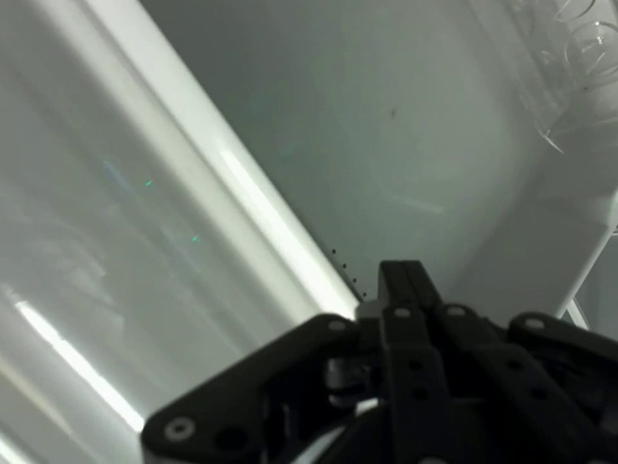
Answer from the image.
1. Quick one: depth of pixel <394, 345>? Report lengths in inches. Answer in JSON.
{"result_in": 4.2}
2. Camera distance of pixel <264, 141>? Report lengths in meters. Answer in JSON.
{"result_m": 0.314}
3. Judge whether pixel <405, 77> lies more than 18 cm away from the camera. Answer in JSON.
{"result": true}
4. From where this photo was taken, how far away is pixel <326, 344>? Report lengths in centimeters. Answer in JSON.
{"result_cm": 11.3}
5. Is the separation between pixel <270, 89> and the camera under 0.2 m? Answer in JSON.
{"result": false}
